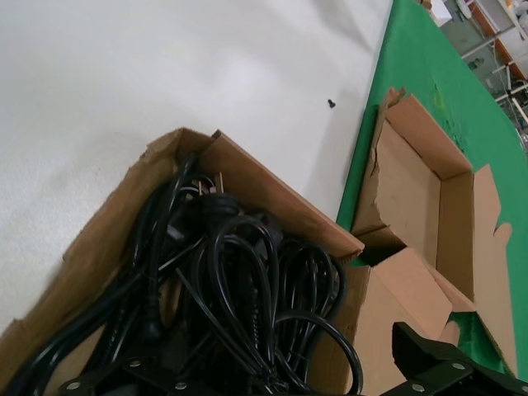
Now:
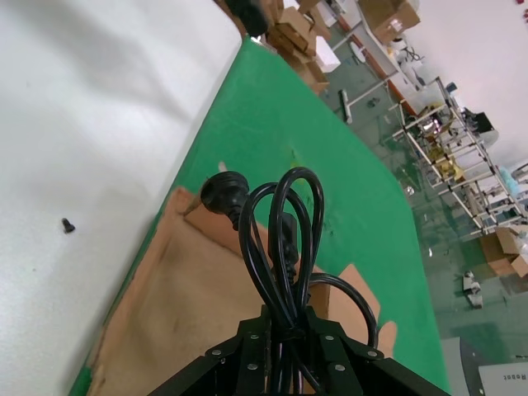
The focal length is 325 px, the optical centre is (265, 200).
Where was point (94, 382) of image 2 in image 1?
[377, 168]
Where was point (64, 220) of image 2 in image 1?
[329, 100]
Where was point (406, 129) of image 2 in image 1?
[511, 94]
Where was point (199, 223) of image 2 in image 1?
[392, 117]
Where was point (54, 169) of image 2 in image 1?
[319, 71]
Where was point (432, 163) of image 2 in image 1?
out of view
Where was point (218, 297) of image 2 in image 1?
[401, 166]
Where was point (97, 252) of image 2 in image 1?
[343, 122]
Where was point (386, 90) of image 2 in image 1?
[492, 50]
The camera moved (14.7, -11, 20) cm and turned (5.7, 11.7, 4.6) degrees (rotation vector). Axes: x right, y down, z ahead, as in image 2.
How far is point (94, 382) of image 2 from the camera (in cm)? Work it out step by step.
Same point in image 1: (377, 168)
Lens distortion: small
Without the rotation = (377, 168) rotated by (-5.7, -11.7, -4.6) degrees = (305, 195)
Parallax in x = 305 − 94 = 211 px
Pixels from centre = 305 − 265 = 40 px
Depth = (focal length × move right − pixels from centre × move ahead) / parallax = (325 × 14.7 − 40 × 20) / 211 = (4777.5 − 800) / 211 = 3977.5 / 211 = 18.9 cm
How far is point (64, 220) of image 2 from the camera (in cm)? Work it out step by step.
Same point in image 1: (329, 100)
Lens distortion: small
Without the rotation = (329, 100) rotated by (-5.7, -11.7, -4.6) degrees = (255, 134)
Parallax in x = 255 − 64 = 191 px
Pixels from centre = 255 − 265 = -10 px
Depth = (focal length × move right − pixels from centre × move ahead) / parallax = (325 × 14.7 − (-10) × 20) / 191 = (4777.5 − (-200)) / 191 = 4977.5 / 191 = 26.1 cm
